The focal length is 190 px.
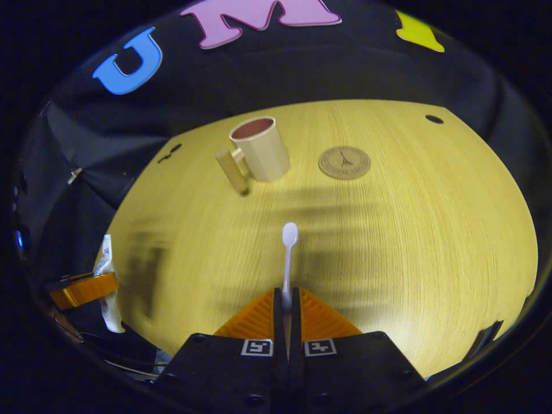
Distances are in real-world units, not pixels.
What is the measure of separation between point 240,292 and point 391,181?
0.948ft

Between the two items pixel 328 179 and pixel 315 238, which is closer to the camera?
pixel 315 238

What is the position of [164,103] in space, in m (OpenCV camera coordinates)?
(-0.401, -0.425, 0.473)

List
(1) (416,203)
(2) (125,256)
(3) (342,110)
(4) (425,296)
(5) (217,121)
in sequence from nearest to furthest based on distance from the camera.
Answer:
(4) (425,296)
(1) (416,203)
(2) (125,256)
(3) (342,110)
(5) (217,121)

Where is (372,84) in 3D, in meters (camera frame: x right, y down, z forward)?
(0.288, -0.428, 0.386)

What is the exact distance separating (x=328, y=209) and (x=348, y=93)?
1.557ft

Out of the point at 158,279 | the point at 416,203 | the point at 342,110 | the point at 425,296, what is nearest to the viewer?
the point at 425,296

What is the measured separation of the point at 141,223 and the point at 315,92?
25.45 inches

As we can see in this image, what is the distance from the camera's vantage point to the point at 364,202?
0.245 meters

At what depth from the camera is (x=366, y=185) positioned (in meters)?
0.261

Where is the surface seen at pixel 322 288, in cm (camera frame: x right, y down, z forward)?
(5.4, 10.7, 19.0)

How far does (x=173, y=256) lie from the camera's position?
28.5cm

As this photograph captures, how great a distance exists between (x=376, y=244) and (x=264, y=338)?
187 millimetres

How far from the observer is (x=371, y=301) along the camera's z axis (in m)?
0.162

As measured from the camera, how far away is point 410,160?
0.263 meters

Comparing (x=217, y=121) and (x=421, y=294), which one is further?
(x=217, y=121)

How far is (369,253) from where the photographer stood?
0.199 metres

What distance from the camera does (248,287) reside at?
0.217 m

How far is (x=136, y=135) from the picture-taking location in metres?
0.605

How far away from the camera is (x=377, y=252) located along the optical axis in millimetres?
195

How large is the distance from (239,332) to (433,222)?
0.882ft

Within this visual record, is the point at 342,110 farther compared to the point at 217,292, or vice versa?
the point at 342,110

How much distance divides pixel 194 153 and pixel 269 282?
45.9cm
